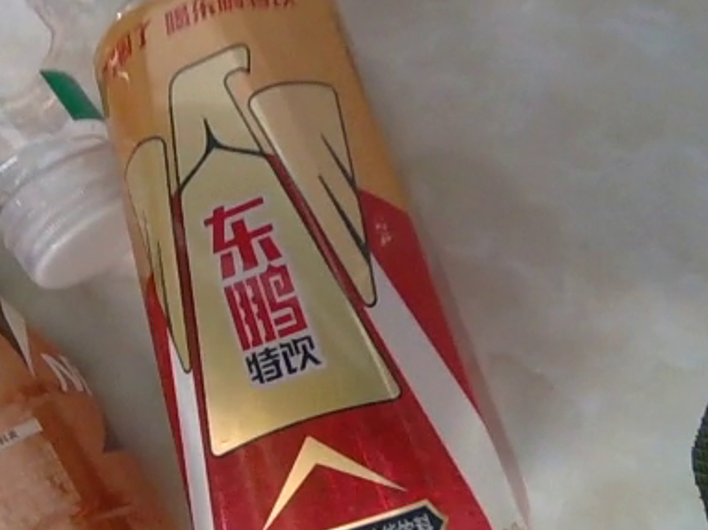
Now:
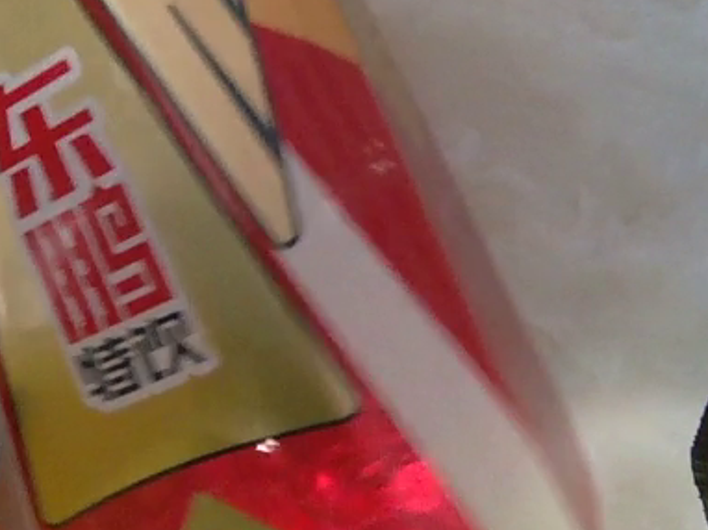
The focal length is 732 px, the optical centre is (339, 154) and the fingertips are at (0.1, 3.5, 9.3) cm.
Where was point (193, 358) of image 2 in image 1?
[314, 361]
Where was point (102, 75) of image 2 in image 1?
[281, 207]
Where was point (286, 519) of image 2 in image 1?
[356, 453]
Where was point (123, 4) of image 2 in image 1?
[295, 173]
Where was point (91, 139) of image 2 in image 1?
[271, 240]
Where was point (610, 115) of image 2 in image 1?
[584, 222]
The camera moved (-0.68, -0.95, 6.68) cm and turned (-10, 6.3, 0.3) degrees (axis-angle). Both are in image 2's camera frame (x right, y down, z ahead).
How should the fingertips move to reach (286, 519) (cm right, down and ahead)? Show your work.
Same point in image 1: (356, 453)
Lens distortion: small
With the camera's turn undone = (356, 453) rotated by (10, -6.3, -0.3) degrees = (278, 313)
Parallax in y = 313 - 519 = -206 px
Pixels from centre = 313 - 154 = 159 px
Depth = (focal length × move down - pixels from centre × move ahead) / parallax = (732 × (-0.95) - 159 × 6.68) / (-206) = (-695.4 - 1062.12) / (-206) = -1757.52 / (-206) = 8.5 cm
Right of the camera = (x - centre x) × depth / focal length = (286 - 339) × 8.5 / 732 = -0.6 cm
Down from the camera = (y - centre y) × depth / focal length = (519 - 154) × 8.5 / 732 = 4.2 cm
Offset = (right, down, depth) - fingertips = (-0.6, 4.2, 8.5) - (0.1, 3.5, 9.3) = (-0.7, 0.7, -0.8) cm
Between the fingers? yes
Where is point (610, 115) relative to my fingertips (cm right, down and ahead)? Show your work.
Same point in image 1: (584, 222)
Lens distortion: small
With the camera's turn undone = (584, 222) rotated by (10, -6.3, -0.3) degrees = (497, 93)
Parallax in x = 497 - 610 = -113 px
Pixels from centre = 497 - 339 = 158 px
Depth = (focal length × move right - pixels from centre × move ahead) / parallax = (732 × (-0.68) - 158 × 6.68) / (-113) = (-497.76 - 1055.44) / (-113) = -1553.2 / (-113) = 13.7 cm
Right of the camera = (x - centre x) × depth / focal length = (610 - 339) × 13.7 / 732 = 5.1 cm
Down from the camera = (y - centre y) × depth / focal length = (115 - 154) × 13.7 / 732 = -0.7 cm
Offset = (right, down, depth) - fingertips = (5.1, -0.7, 13.7) - (0.1, 3.5, 9.3) = (5.0, -4.2, 4.4) cm
Between the fingers? no
